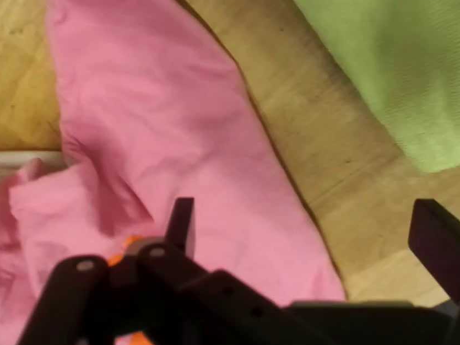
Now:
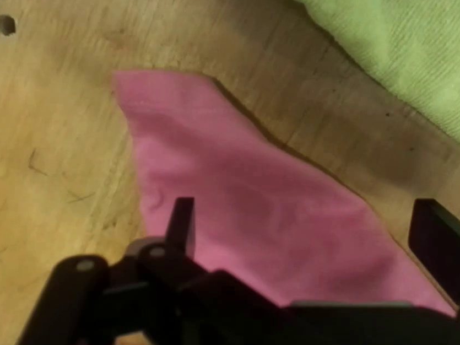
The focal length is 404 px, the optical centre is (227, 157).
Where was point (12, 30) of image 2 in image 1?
out of view
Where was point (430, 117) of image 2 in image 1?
[298, 2]
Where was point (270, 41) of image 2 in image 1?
out of view
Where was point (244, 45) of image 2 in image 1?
out of view
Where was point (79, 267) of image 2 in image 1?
on the gripper
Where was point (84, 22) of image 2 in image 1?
out of view
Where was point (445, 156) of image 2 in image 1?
[306, 42]
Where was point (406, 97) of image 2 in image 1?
out of view
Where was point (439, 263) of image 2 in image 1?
on the gripper
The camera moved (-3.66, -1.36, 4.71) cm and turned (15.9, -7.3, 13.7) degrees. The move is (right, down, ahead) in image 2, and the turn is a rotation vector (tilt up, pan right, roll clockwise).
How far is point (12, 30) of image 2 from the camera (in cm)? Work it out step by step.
Same point in image 1: out of view, so can't triangulate
Depth by eye ≈ 18.8 cm
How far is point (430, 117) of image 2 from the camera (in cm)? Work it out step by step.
Same point in image 1: (298, 2)
Lens distortion: small
With the camera's turn undone = (298, 2) rotated by (-15.9, 7.3, -13.7) degrees = (321, 100)
Disparity in x = 321 − 430 = -109 px
Pixels from centre = 321 − 227 = 94 px
Depth = (focal length × move right − pixels from centre × move ahead) ÷ disparity = (404 × (-3.66) − 94 × 4.71) ÷ (-109) = (-1478.64 − 442.74) ÷ (-109) = -1921.38 ÷ (-109) = 17.6 cm
